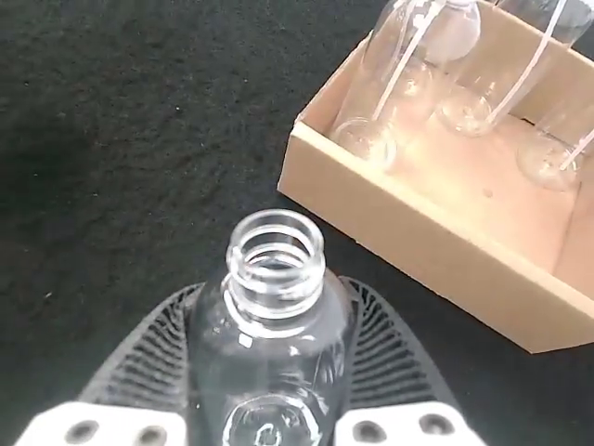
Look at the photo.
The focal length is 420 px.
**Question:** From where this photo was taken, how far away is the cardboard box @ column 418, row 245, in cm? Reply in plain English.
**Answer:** The cardboard box @ column 418, row 245 is at a depth of 18.9 centimeters.

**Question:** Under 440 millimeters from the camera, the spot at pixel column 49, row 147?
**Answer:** yes

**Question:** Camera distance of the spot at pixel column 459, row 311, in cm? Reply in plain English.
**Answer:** Seen from the camera, the spot at pixel column 459, row 311 lies at a depth of 21.2 centimeters.

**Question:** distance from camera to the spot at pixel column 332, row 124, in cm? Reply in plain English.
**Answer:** Along the camera's viewing axis, the spot at pixel column 332, row 124 is 22.7 centimeters out.

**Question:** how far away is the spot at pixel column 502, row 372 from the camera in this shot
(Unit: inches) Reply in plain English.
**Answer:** From the viewpoint of this photo, the spot at pixel column 502, row 372 is 8.2 inches away.

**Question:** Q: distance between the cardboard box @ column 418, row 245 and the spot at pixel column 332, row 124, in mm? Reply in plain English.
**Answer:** The cardboard box @ column 418, row 245 and the spot at pixel column 332, row 124 are 81 millimeters apart.

